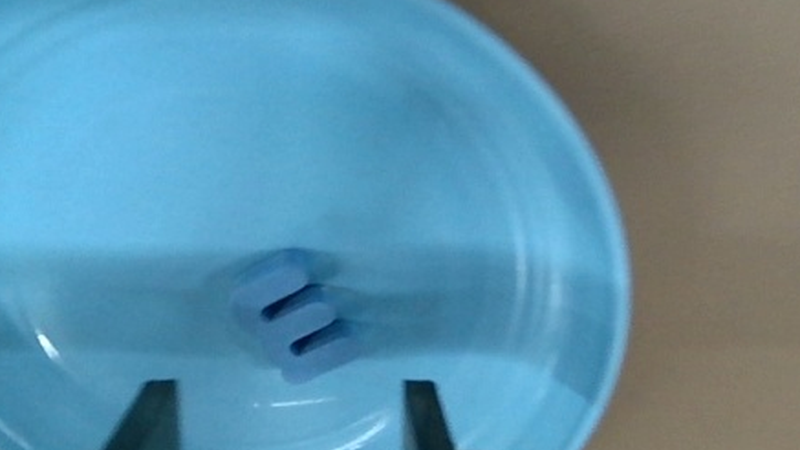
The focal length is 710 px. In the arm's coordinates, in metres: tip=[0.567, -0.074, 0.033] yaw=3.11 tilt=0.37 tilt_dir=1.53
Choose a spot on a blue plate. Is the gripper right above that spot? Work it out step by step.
Blue plate: pixel (127, 114)
Spot straight below the gripper: (294, 335)
Gap right in the image ≈ -0.037 m
Gap up in the image ≈ 0.063 m
Image right, in the arm's axes = (cos(yaw), sin(yaw)) = (cos(3.11), sin(3.11)) = (-1.000, 0.032)
Image up, in the arm's axes = (-sin(yaw), cos(yaw)) = (-0.032, -1.000)
Move = gap right * image right + gap up * image up = -0.037 * (-1.000, 0.032) + 0.063 * (-0.032, -1.000) = (0.035, -0.064) m
Target = tip + move = (0.567, -0.074) + (0.035, -0.064) = (0.602, -0.138) m
Length of the move = sqrt(0.035^2 + (-0.064)^2) = 0.073 m
Lined up (within 0.02 m)? 0.073 >= 0.02, so no
